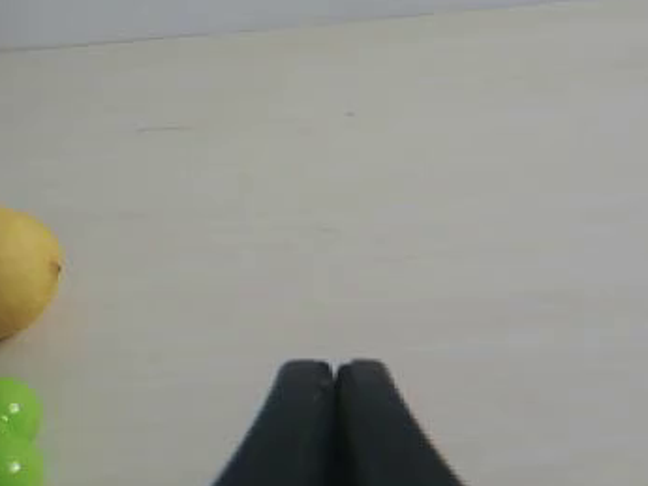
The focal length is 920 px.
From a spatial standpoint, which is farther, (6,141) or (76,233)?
(6,141)

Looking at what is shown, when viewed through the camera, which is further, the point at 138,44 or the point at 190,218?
the point at 138,44

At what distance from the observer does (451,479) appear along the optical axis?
0.296 feet

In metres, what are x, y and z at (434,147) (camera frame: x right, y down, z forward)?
(0.064, -0.055, 0.530)

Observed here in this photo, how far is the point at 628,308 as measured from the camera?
41.2 cm

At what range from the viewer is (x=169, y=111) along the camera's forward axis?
22.92 inches

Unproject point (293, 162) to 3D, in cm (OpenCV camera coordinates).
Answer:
(-1.7, -4.6, 52.4)

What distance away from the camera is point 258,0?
2.189 ft

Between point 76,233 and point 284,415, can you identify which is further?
point 76,233

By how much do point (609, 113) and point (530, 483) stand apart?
28.5 cm

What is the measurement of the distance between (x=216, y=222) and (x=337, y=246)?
67 millimetres

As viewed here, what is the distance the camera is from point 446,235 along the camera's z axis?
0.461m

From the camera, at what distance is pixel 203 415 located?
374mm

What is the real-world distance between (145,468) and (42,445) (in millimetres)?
44

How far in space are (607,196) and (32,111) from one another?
1.171 ft

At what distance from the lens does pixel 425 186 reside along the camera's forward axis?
49.8 centimetres

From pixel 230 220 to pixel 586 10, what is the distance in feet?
1.164

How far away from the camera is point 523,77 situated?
59.6 centimetres

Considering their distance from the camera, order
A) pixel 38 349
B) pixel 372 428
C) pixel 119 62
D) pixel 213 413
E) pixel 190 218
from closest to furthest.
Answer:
pixel 372 428 < pixel 213 413 < pixel 38 349 < pixel 190 218 < pixel 119 62

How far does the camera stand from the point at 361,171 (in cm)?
51.4

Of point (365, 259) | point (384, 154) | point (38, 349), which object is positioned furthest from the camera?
point (384, 154)

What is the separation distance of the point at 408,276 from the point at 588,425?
0.111 metres

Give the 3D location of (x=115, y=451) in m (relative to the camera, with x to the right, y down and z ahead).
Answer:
(-0.079, 0.079, 0.362)
